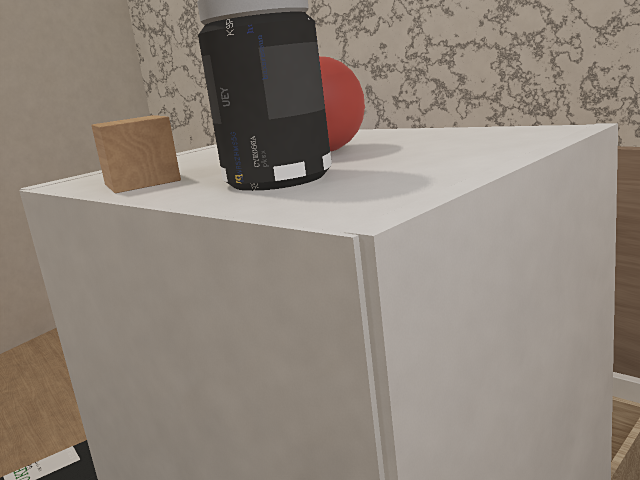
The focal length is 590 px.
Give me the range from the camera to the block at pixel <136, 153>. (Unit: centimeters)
40.9
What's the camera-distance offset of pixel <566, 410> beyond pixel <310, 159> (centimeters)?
6.7
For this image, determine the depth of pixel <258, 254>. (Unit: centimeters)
28.5
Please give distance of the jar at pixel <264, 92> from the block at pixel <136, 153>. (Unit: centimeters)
12.4
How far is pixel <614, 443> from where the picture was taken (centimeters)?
75.3
